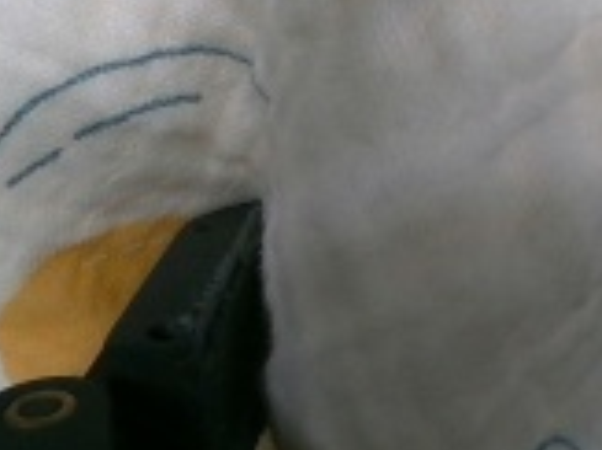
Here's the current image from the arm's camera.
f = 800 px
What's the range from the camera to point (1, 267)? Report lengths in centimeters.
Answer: 10 centimeters
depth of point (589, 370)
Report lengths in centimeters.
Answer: 8 centimeters
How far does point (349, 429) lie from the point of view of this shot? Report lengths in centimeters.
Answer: 9 centimeters
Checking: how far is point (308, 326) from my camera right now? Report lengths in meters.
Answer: 0.09 meters
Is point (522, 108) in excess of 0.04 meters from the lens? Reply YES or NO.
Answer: YES
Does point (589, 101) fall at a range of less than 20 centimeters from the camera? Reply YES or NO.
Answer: YES
